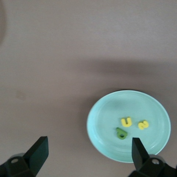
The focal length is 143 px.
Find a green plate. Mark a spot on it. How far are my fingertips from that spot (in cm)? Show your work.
Where the fingertips would meet: at (91, 141), depth ≈ 16.4 cm
Green plate: at (111, 110), depth ≈ 36.1 cm
Forward = object depth - fingertip depth = 36.1 - 16.4 = 19.7 cm
Right of the fingertips ≈ 3.7 cm
Down from the fingertips ≈ -0.5 cm
Straight-line distance = sqrt(forward^2 + right^2 + down^2) = sqrt(19.7^2 + 3.7^2 + (-0.5)^2) = 20.1 cm
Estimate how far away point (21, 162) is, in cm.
10.5
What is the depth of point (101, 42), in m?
0.324
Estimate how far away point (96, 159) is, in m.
0.417
